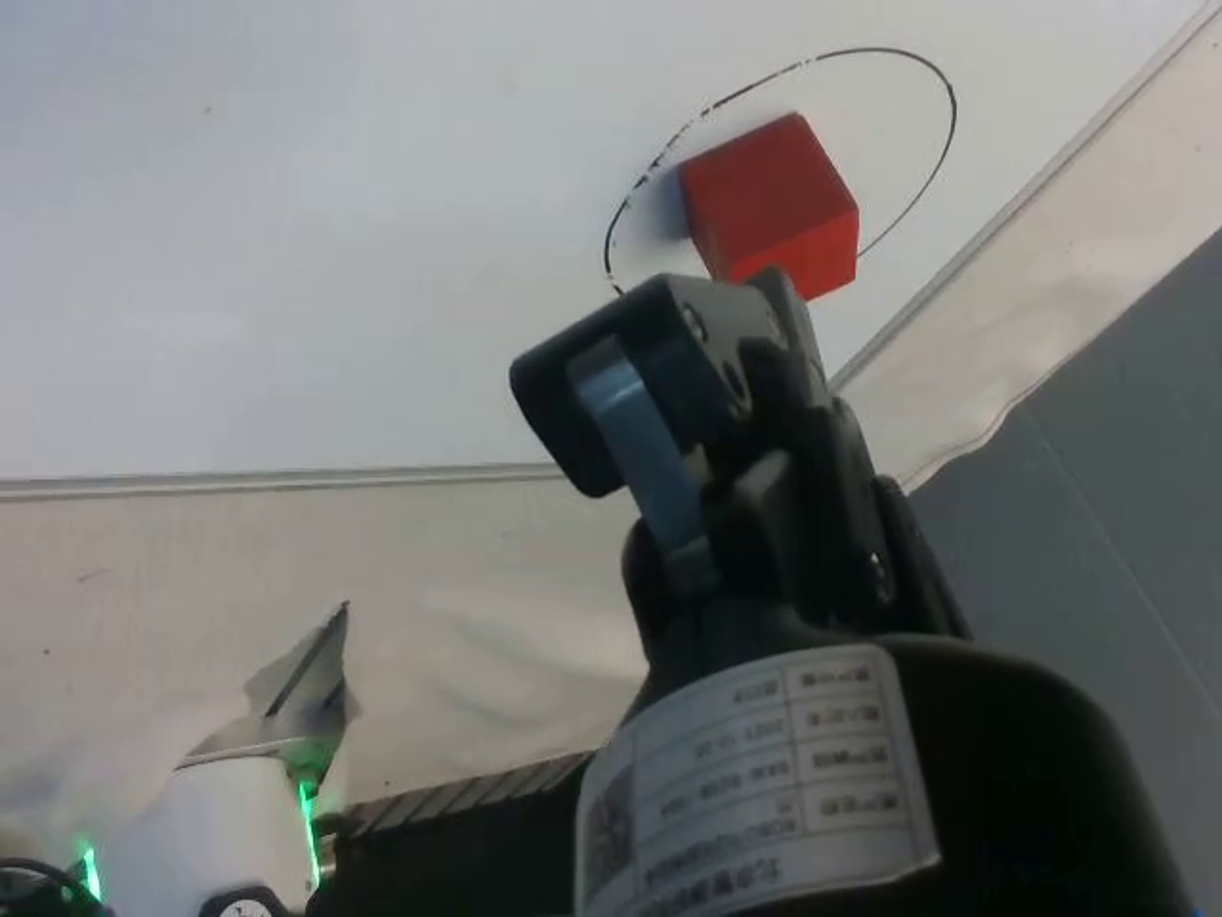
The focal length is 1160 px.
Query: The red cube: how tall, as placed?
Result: 5.3 centimeters
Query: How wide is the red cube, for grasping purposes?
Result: 6.2 centimeters
